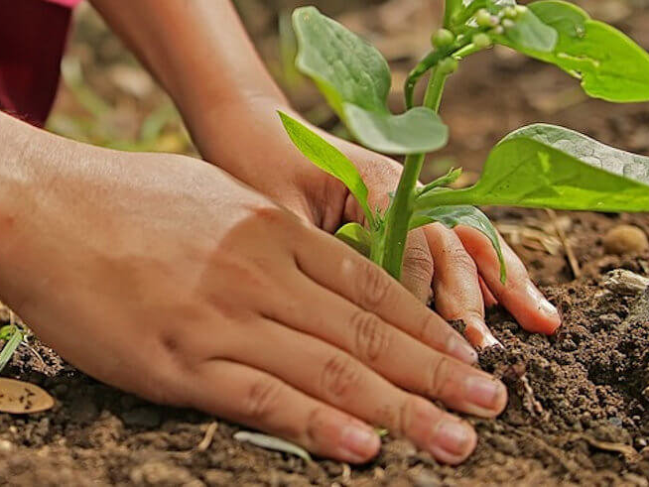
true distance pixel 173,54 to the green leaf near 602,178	24.6 centimetres.
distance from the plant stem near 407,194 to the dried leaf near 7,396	15.3 centimetres.
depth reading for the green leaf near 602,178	65.4 centimetres.
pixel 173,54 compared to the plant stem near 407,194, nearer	The plant stem near 407,194.
